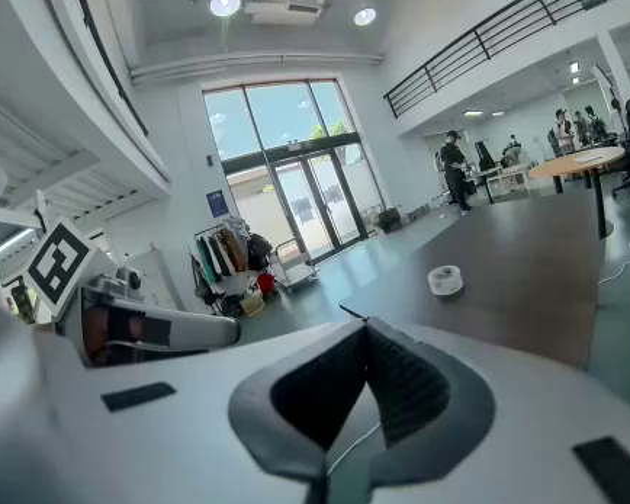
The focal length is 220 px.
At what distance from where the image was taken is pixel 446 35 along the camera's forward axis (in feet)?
9.554

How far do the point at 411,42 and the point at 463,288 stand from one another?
21.742ft

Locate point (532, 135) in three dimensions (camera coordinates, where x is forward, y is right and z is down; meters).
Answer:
(4.054, 6.596, -3.429)

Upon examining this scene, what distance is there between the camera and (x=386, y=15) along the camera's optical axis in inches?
141.12

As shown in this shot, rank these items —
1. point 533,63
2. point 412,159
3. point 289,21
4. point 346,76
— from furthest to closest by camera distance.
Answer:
point 412,159, point 346,76, point 289,21, point 533,63

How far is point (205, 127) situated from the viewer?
3.957m

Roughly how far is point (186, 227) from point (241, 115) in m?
2.723

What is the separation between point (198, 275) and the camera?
382.6 centimetres

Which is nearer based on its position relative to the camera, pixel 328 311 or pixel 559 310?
pixel 559 310

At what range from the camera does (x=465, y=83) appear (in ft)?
10.475

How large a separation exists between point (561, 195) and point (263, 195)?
4.849 m

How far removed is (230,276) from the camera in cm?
397.1

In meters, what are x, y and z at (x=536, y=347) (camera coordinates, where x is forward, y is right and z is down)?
(0.297, 0.425, 0.221)

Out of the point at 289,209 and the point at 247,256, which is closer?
the point at 247,256

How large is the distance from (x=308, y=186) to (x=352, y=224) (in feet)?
4.727

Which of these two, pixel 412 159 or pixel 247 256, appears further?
pixel 412 159

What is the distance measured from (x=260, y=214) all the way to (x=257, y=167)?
1021mm

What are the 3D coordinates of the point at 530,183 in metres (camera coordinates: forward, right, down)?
(3.493, 5.106, -1.478)

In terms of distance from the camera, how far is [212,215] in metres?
4.122

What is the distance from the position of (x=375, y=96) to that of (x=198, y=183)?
5239 mm

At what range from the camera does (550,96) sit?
9.500 ft

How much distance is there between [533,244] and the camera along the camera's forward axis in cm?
55.9

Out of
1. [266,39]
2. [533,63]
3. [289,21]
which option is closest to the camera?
[533,63]
